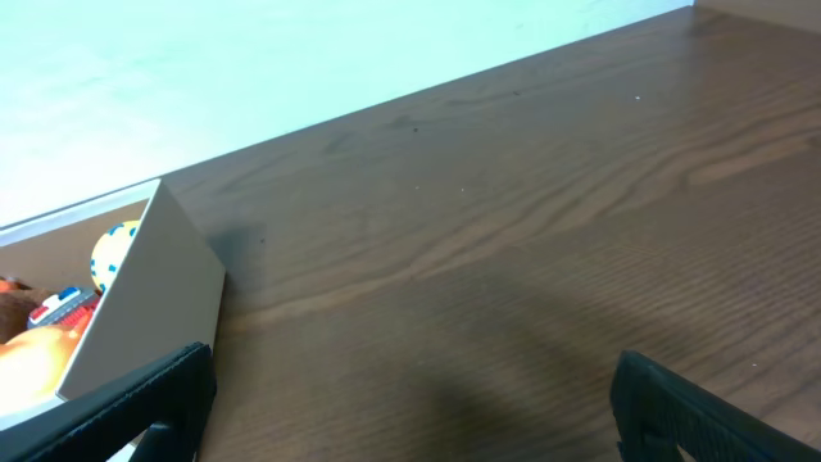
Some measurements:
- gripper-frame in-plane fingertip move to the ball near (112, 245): 20.6 centimetres left; 5.8 centimetres down
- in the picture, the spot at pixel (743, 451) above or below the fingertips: below
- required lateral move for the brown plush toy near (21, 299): left
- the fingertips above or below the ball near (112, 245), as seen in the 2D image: below
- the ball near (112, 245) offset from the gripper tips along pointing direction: 18.3 centimetres
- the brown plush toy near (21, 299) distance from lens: 30.8 centimetres
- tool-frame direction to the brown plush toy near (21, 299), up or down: down
